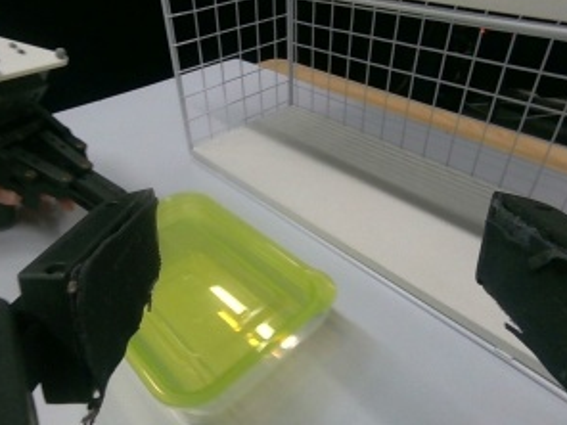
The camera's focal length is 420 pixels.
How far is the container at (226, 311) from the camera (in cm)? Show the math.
Real size: about 11.9 cm
Edges: (153, 394), (260, 233)
Size in pixels = sqrt((260 - 153)^2 + (394 - 233)^2) = 193 px
Distance from the camera = focal length * real size / size in pixels = 420 * 11.9 / 193 = 25.9 cm
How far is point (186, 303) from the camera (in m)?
0.290
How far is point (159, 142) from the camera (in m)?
0.487
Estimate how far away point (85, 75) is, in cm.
97.6
